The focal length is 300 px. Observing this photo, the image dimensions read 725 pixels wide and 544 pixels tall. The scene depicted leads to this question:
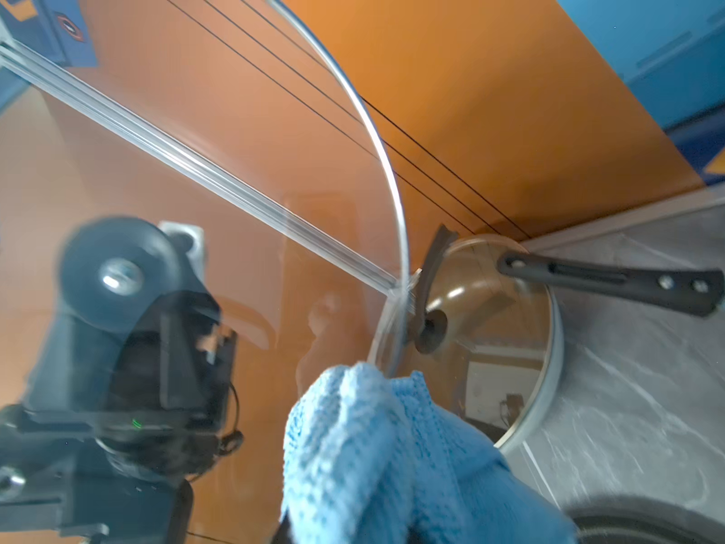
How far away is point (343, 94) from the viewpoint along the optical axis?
413 mm

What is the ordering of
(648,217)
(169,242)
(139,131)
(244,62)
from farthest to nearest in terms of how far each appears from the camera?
(139,131)
(244,62)
(648,217)
(169,242)

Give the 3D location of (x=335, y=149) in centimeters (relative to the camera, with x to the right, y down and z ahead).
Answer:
(-4.8, -19.3, 50.9)

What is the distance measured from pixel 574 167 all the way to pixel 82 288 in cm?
48.8

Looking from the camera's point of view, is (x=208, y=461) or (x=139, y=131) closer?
(x=208, y=461)

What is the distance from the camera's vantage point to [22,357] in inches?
19.88

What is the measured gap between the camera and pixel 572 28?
0.916 ft

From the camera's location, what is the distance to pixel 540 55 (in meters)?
0.304

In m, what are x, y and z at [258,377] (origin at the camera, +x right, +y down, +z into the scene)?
(-0.238, 0.222, 0.681)

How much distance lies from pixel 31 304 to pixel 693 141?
976 millimetres

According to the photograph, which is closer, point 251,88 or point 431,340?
point 431,340

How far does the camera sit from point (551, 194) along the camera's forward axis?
1.449 feet

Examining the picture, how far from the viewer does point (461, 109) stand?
0.378 meters

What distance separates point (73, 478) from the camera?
19.2 cm

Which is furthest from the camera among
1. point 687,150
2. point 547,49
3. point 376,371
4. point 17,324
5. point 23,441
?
point 17,324

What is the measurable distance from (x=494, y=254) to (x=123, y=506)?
454 millimetres

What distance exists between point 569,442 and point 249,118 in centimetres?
61.6

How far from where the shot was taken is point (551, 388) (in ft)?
1.045

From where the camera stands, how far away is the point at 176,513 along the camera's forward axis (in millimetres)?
215

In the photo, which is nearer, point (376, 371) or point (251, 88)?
point (376, 371)

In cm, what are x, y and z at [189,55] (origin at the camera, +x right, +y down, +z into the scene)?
(-26.5, -30.7, 44.4)

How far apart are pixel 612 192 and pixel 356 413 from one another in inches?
18.91

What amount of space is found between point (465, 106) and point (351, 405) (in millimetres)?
390
